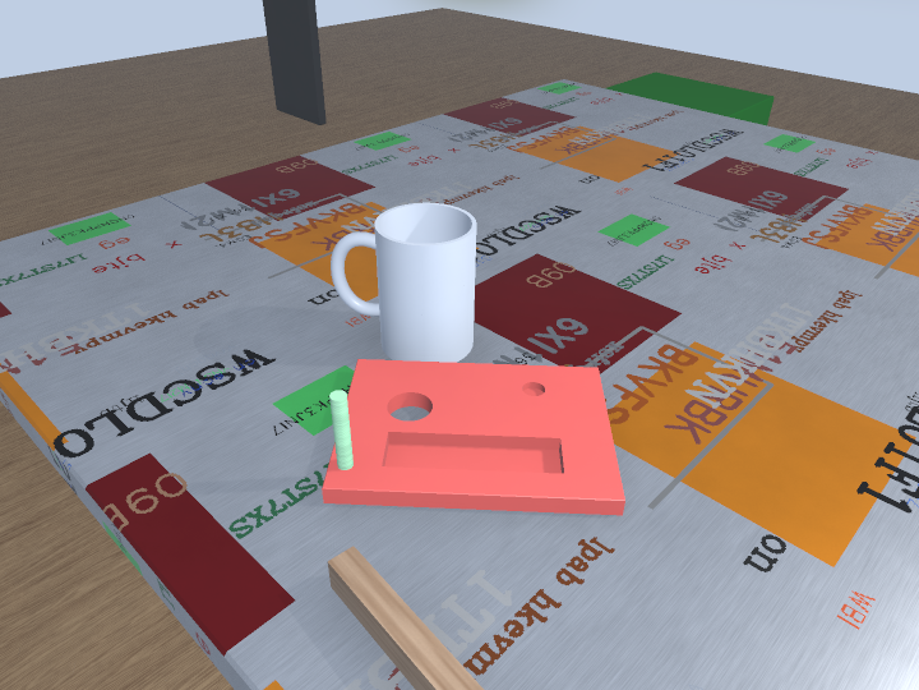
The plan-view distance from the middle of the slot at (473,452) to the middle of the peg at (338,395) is 3.0 inches.
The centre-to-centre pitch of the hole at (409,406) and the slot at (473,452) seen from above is 2.3 inches.
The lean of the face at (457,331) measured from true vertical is 0 degrees.
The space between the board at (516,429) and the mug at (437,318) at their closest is 0.3 inches.
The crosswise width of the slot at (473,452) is 1.2 inches.
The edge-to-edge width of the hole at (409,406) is 1.2 inches.
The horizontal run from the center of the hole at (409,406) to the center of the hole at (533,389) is 3.3 inches.
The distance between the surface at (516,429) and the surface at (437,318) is 3.9 inches.
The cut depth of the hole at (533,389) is 0.2 inches.
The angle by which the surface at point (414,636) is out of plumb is 90 degrees.
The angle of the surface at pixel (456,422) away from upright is 90 degrees.
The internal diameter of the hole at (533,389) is 0.6 inches.
